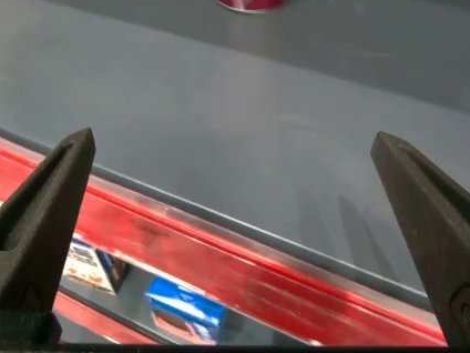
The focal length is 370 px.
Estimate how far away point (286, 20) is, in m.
0.282
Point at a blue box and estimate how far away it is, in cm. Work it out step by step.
Location: (187, 314)
Endpoints: (148, 297), (219, 328)
Span in pixels = sqrt((219 - 148)^2 + (328 - 297)^2) = 77 px
Real span: about 10.0 cm
Depth = focal length * real span / span in pixels = 370 * 10.0 / 77 = 48.1 cm
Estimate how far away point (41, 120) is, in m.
0.208
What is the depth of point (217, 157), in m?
0.189
